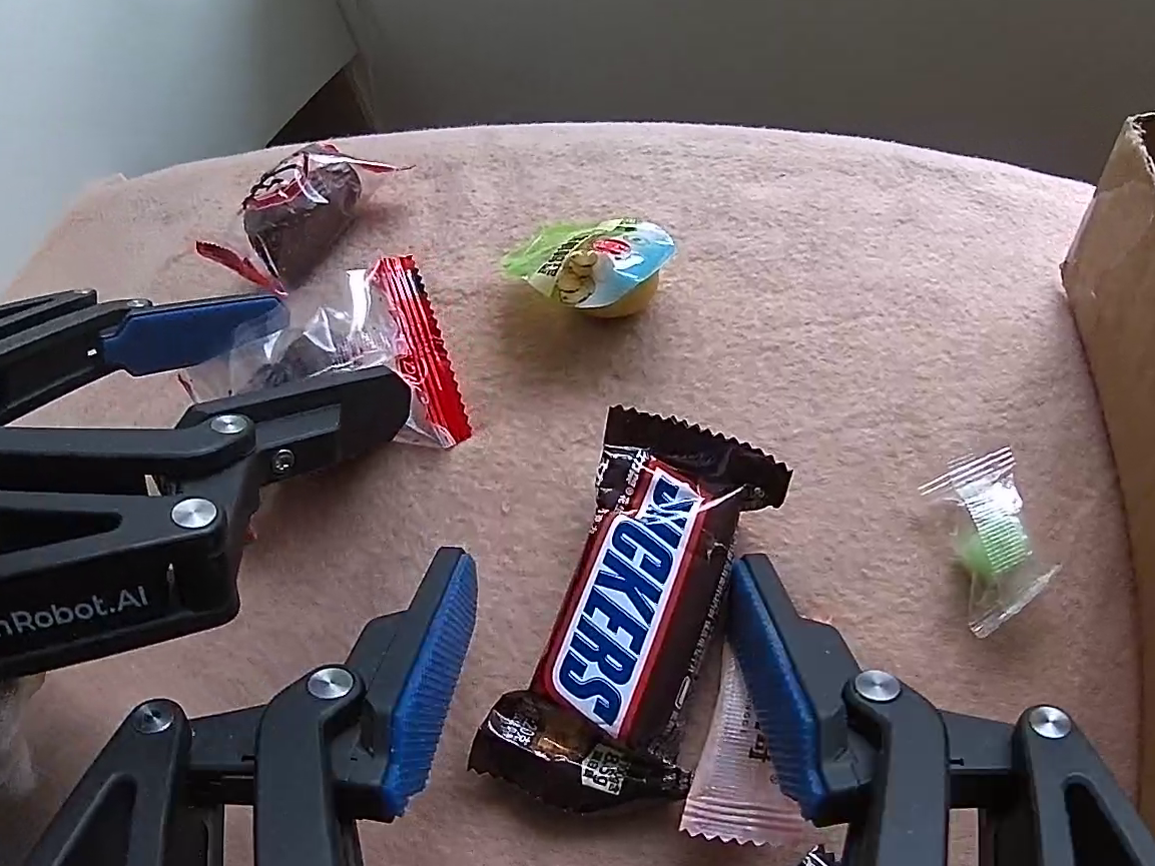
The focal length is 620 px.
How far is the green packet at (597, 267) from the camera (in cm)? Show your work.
Physical size ≈ 4.2 cm
Opposite edges: (508, 276), (667, 261)
Size in the image = sqrt((667 - 508)^2 + (276 - 261)^2) = 160 px
Depth = focal length * physical size / size in the image = 620 * 4.2 / 160 = 16.3 cm
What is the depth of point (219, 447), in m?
0.093
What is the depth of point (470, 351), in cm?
17.0
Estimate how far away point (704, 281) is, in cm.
16.9
